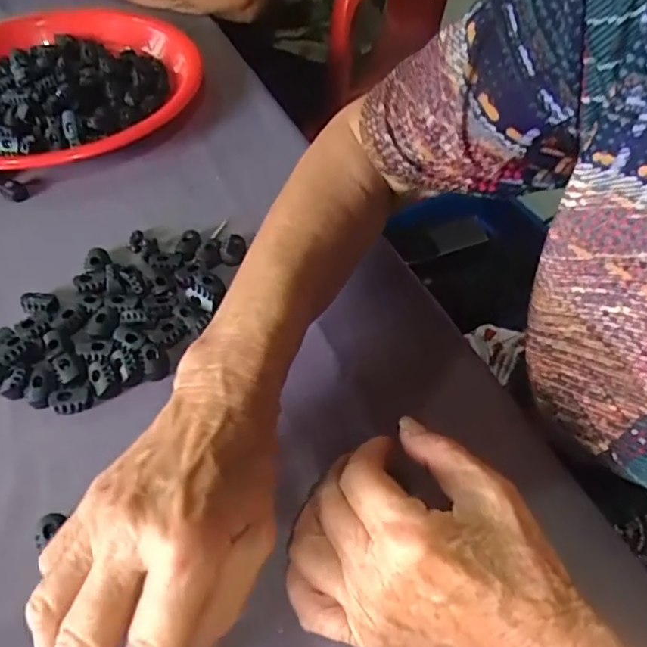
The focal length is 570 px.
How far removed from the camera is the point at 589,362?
0.288 metres

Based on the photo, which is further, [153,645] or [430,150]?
[430,150]

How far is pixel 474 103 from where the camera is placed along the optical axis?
10.24 inches

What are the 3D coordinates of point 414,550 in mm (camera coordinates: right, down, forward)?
(33, 83, 207)

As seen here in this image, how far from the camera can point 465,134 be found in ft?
0.886

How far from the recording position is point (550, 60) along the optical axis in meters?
0.232

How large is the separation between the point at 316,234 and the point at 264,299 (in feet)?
0.170

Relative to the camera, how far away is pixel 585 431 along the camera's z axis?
0.945 ft

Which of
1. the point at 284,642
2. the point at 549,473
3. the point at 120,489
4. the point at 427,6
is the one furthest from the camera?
the point at 427,6

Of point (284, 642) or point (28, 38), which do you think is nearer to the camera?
point (284, 642)

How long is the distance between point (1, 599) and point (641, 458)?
11.74 inches

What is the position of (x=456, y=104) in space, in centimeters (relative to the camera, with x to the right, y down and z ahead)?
(6.1, -10.1, 26.7)

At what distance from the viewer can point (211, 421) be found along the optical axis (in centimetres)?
22.4

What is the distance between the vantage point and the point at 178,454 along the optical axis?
218mm

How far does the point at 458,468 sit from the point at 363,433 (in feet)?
0.266

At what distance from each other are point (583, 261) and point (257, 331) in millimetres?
155

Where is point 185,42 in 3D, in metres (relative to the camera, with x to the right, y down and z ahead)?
(-0.132, -0.266, 0.541)

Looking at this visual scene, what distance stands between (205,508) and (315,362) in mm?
144

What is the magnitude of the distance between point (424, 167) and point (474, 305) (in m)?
0.483

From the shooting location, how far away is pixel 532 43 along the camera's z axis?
9.20 inches

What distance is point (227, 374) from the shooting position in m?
0.239

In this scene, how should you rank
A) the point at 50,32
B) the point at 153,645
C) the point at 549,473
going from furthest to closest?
the point at 50,32
the point at 549,473
the point at 153,645

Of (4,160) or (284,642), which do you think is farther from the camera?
(4,160)
